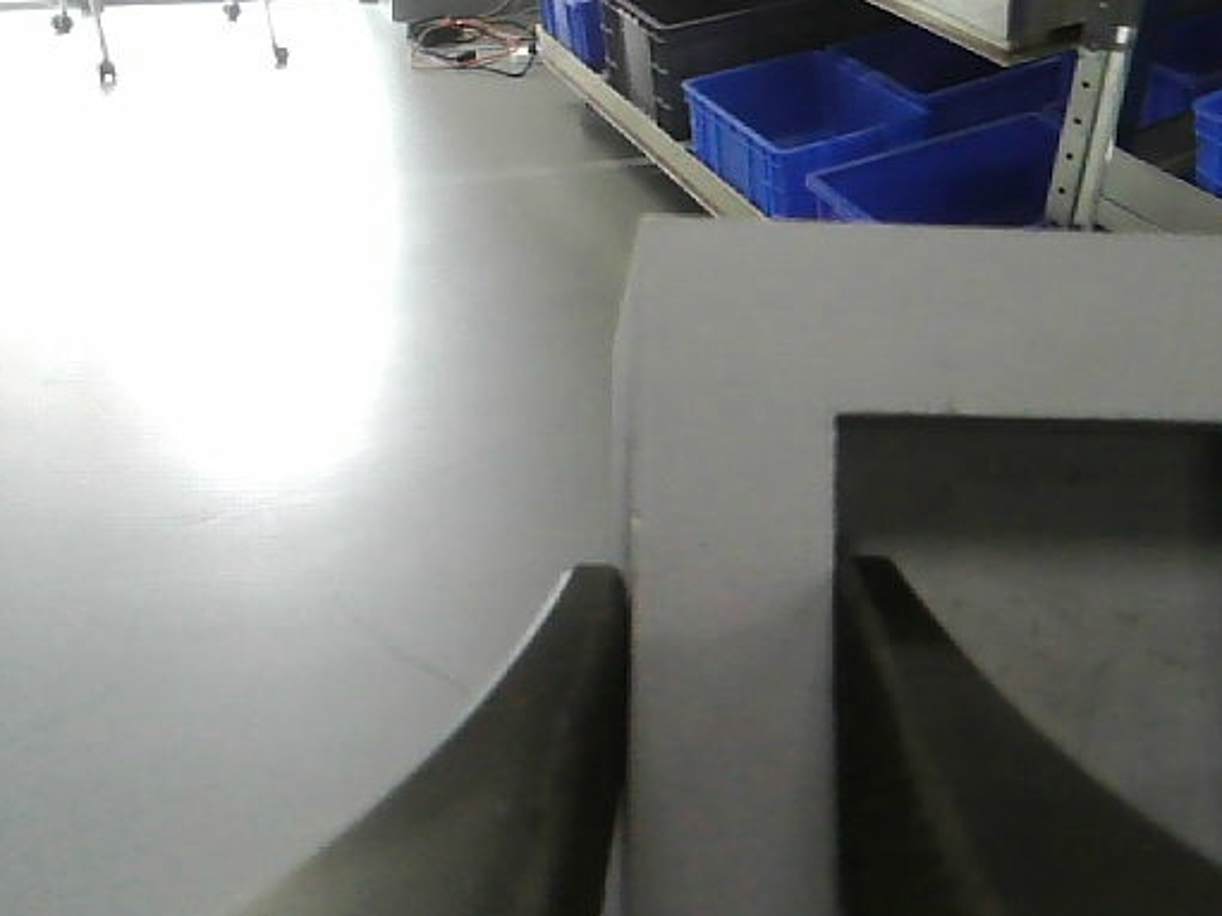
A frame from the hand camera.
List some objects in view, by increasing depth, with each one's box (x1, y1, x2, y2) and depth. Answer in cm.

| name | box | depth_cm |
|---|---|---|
| blue plastic crate | [808, 115, 1059, 227] | 208.1 |
| blue plastic crate | [835, 26, 1074, 134] | 217.5 |
| metal shelving rack | [538, 31, 763, 220] | 232.4 |
| blue plastic crate | [684, 50, 925, 218] | 241.4 |

